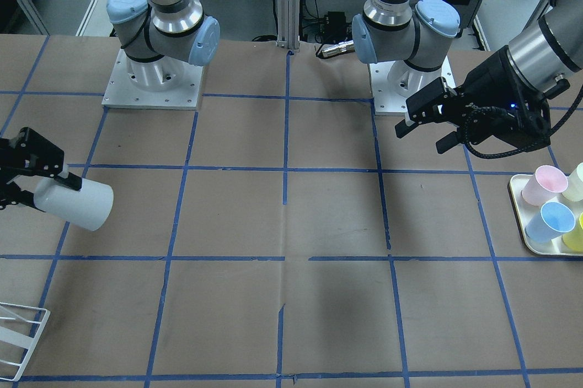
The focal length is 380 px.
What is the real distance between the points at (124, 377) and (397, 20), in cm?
93.9
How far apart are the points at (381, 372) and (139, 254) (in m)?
0.563
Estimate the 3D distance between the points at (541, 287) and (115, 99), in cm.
115.6
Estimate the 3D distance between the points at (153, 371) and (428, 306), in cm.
56.3
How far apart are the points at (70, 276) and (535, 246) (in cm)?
102.9
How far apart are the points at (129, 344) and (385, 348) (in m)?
0.501
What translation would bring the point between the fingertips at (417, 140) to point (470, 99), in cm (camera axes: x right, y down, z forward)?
4.2, -3.8, -9.7
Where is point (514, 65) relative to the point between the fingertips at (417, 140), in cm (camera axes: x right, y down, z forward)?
7.4, -6.5, -14.3
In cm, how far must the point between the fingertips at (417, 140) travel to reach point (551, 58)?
20.8
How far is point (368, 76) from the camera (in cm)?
114.1
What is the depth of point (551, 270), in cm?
86.8
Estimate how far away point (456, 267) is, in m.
0.862
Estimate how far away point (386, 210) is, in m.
0.926
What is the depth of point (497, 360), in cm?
76.4
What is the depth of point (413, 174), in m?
0.982
